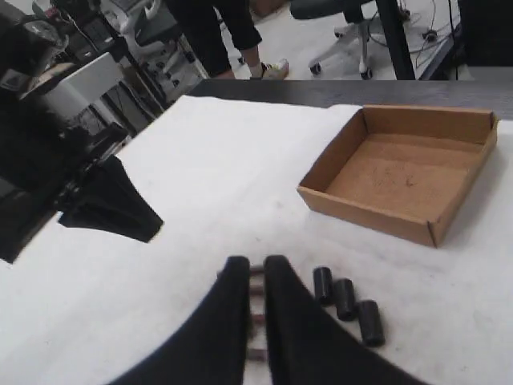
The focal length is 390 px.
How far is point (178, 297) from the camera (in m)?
0.46
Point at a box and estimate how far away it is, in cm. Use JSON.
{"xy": [396, 174], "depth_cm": 44.9}
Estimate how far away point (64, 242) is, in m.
0.67
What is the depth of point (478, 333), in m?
0.30
